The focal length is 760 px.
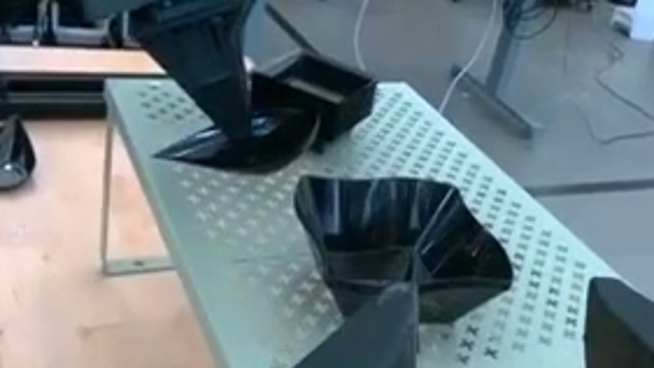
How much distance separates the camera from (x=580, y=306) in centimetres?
38.0

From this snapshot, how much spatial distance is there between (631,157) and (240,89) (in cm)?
305.7

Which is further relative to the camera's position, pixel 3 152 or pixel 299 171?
pixel 3 152

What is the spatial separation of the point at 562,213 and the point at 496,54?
0.90 metres

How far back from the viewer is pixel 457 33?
4.19 m

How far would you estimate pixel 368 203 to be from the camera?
37.9cm

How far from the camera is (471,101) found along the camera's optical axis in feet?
11.06

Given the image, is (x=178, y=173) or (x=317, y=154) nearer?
(x=178, y=173)

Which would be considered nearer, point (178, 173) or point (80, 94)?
point (178, 173)

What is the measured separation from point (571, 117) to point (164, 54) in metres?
3.28

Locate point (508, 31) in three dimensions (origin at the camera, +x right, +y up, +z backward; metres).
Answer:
(0.770, 0.645, -3.114)

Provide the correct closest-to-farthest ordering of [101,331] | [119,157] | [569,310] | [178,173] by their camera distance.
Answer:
[569,310] < [178,173] < [101,331] < [119,157]

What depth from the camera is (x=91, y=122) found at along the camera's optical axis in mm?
782

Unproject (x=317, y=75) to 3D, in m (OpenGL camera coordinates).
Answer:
(-0.005, 0.071, -0.497)

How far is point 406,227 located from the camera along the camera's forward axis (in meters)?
0.38

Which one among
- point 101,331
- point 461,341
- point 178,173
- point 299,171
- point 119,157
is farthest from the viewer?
point 119,157

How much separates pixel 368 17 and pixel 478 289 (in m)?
3.97

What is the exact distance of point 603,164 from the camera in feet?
9.97

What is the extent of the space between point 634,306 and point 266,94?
1.306ft

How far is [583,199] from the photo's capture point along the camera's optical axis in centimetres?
272.7

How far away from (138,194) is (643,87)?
3859 millimetres

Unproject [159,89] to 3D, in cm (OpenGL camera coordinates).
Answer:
(-10.8, 6.2, -51.3)

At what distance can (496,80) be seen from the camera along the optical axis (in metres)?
3.24
